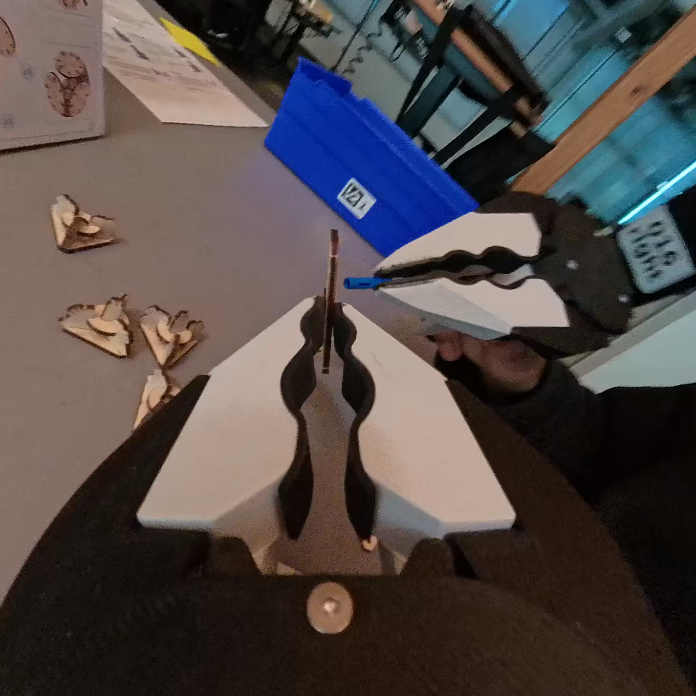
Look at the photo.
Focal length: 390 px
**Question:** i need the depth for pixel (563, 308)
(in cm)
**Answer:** 20.0cm

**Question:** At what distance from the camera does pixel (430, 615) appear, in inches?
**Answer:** 2.0in

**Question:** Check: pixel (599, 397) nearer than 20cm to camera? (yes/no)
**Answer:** no

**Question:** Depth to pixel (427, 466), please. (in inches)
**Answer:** 2.9in

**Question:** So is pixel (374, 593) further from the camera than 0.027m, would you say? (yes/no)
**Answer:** yes

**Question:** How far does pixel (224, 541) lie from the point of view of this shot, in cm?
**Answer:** 6.0cm

